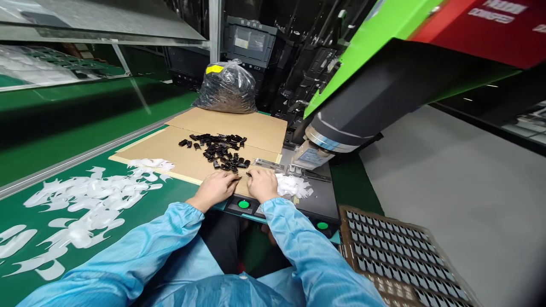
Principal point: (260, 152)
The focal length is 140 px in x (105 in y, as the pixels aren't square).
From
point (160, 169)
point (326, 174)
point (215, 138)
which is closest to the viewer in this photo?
point (160, 169)

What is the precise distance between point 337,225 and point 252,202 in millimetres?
337

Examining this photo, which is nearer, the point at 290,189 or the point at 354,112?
the point at 354,112

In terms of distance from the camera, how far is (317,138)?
355mm

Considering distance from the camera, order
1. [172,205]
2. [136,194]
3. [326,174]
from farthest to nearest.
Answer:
[326,174] → [136,194] → [172,205]

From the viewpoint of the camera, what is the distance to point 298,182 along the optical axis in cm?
54.6

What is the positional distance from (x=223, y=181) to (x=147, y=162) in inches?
11.58

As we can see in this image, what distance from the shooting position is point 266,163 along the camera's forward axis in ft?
1.910

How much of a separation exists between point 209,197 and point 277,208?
0.185m

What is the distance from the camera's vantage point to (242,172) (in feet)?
1.713

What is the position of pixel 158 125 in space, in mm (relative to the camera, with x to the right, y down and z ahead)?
(-474, -168, 634)

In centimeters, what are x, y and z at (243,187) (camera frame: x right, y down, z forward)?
(-6.0, 16.8, 48.0)

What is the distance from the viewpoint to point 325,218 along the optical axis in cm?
48.8

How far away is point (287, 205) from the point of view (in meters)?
0.362

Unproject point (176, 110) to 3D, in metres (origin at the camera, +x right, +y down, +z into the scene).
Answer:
(-0.872, -0.584, 1.421)

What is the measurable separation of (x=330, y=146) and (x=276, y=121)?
660 mm

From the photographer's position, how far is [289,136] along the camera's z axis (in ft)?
2.638

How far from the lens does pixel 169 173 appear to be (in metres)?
0.460

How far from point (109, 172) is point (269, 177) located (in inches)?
19.52

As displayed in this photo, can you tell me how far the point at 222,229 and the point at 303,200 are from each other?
320 mm

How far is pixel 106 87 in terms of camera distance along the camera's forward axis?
94.4 centimetres

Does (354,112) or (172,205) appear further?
(172,205)
